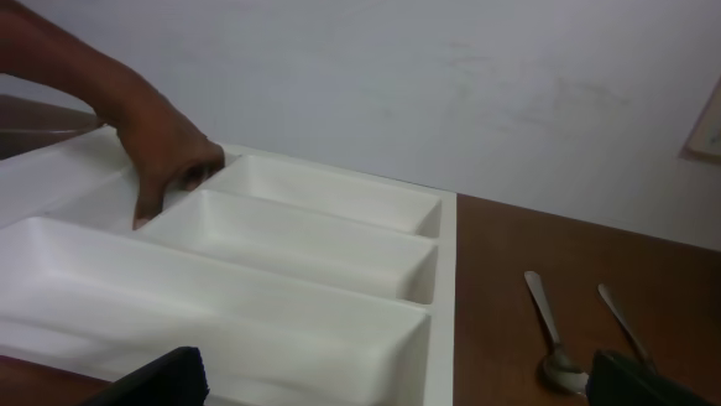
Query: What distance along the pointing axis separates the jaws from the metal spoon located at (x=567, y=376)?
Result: roughly 16.8 cm
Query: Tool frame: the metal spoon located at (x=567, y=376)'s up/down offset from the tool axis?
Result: down 17.6 cm
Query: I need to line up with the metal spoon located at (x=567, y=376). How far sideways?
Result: right 13.9 cm
